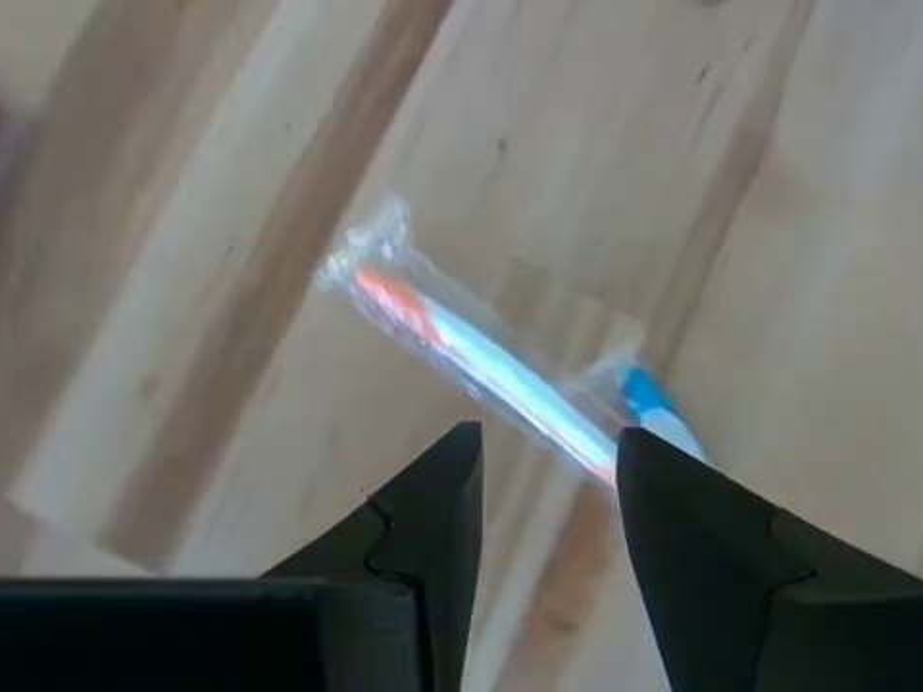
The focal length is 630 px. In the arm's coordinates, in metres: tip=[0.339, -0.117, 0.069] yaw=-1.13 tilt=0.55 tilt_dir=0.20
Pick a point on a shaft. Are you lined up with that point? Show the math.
Shaft: at (543, 416)
Spot straight below the gripper: (497, 462)
Offset right in the picture ≈ 0.011 m
Offset up in the picture ≈ 0.012 m
Picture right, in the arm's axes = (cos(yaw), sin(yaw)) = (cos(-1.13), sin(-1.13)) = (0.427, -0.904)
Picture up, in the arm's axes = (-sin(yaw), cos(yaw)) = (0.904, 0.427)
Move = offset right * picture right + offset up * picture up = 0.011 * (0.427, -0.904) + 0.012 * (0.904, 0.427) = (0.016, -0.005) m
Target = tip + move = (0.339, -0.117) + (0.016, -0.005) = (0.355, -0.122) m
Distance to move = sqrt(0.016^2 + (-0.005)^2) = 0.017 m
Lined up (within 0.02 m)? 0.017 < 0.02, so yes
